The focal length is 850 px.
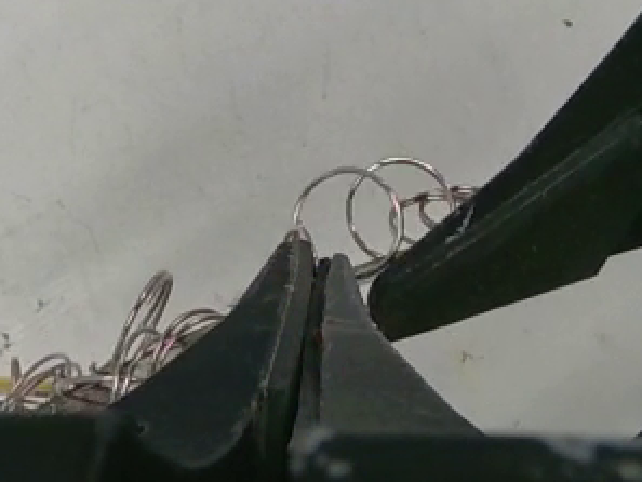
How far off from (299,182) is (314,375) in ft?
1.426

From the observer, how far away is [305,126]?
53.4cm

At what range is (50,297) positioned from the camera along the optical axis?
466 millimetres

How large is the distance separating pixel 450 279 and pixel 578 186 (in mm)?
31

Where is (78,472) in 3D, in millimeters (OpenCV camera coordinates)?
(-10, 9, 35)

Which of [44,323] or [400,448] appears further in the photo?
[44,323]

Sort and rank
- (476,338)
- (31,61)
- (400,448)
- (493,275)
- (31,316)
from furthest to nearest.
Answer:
(476,338), (31,61), (31,316), (493,275), (400,448)

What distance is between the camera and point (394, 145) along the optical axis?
0.548 metres

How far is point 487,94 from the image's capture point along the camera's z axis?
1.897ft

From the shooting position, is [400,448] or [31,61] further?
[31,61]

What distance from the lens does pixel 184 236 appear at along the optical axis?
495mm

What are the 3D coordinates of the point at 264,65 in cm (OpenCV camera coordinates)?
(-3.6, -11.2, 53.7)

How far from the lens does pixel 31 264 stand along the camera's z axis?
46.8cm

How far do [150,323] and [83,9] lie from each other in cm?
19.8

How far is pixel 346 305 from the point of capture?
0.375ft

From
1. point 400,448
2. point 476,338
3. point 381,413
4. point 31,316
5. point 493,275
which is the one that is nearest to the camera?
point 400,448

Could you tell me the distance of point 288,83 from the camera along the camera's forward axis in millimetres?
539

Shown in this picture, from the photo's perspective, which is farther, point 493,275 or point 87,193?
point 87,193

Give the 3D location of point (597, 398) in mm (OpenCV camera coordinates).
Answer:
(175, 99, 542)

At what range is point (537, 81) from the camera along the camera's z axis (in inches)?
23.34

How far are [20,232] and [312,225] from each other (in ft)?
0.546

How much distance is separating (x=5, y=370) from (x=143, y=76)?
0.186 m

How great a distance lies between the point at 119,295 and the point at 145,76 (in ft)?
0.441
